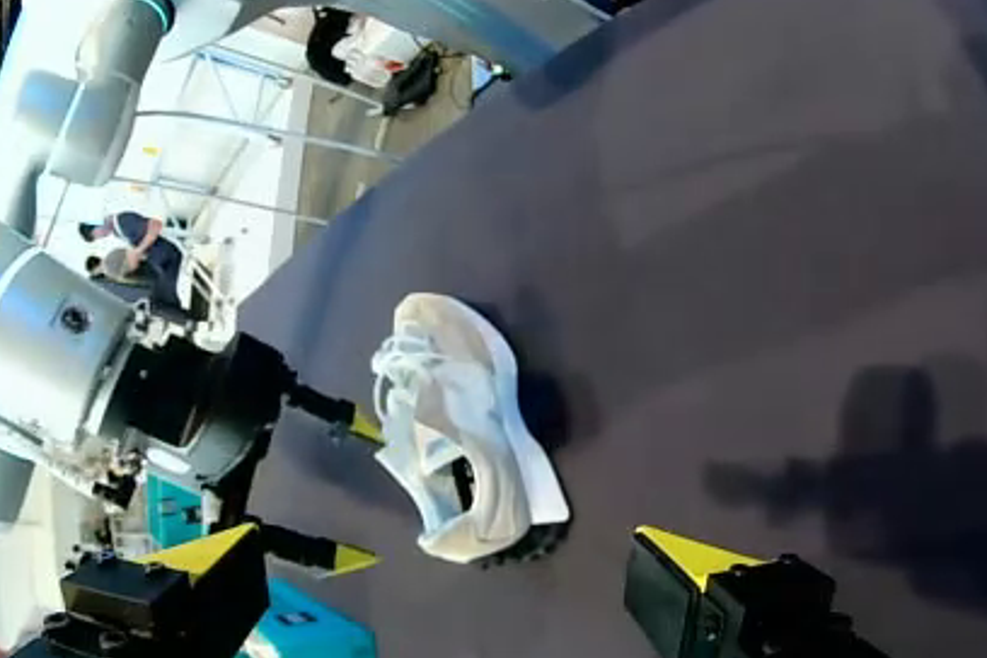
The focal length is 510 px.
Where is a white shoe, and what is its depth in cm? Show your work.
Pixel: (460, 451)
Edges: (380, 451), (516, 402)
Size in the image = √((516 - 380)² + (451 - 402)²) = 145 px
Real size ≈ 12.7 cm
Distance from the camera = focal length × real size / size in the image = 510 × 12.7 / 145 = 44.7 cm
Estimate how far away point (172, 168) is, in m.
3.65
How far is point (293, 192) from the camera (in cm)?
314.3
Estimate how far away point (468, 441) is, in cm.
40.7
